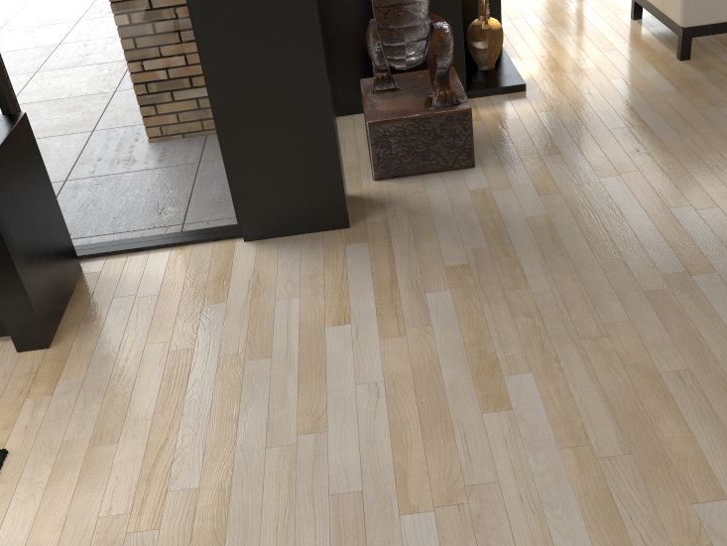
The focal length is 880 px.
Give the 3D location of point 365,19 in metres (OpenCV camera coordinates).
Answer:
(0.01, -1.40, 5.01)

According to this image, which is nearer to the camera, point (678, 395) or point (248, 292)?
point (678, 395)

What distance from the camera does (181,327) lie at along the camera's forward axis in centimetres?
347

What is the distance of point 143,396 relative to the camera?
10.2 feet

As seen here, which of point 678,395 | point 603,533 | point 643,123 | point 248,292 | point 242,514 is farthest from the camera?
point 643,123

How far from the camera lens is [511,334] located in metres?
3.15

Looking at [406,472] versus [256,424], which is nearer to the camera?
[406,472]

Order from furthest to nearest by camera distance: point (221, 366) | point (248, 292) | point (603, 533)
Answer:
1. point (248, 292)
2. point (221, 366)
3. point (603, 533)

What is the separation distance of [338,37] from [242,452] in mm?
2971

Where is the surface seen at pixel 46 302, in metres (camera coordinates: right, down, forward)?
(-1.26, 0.12, 3.50)

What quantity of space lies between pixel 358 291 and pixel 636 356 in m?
1.14

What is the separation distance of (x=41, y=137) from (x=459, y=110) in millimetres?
1902

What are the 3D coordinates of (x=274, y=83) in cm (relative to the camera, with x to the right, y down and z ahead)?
(-37, -77, 369)

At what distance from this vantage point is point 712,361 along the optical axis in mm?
2869

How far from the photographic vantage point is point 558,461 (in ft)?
8.39

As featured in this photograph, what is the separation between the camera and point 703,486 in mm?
2394

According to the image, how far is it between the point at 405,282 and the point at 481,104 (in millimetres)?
1963

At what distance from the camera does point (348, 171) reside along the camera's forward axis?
458 cm

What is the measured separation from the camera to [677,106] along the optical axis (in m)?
4.77

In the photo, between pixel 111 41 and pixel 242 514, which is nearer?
pixel 242 514

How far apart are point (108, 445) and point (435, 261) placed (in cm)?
152

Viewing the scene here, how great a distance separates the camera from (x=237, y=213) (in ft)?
13.2

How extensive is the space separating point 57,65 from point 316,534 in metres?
2.33
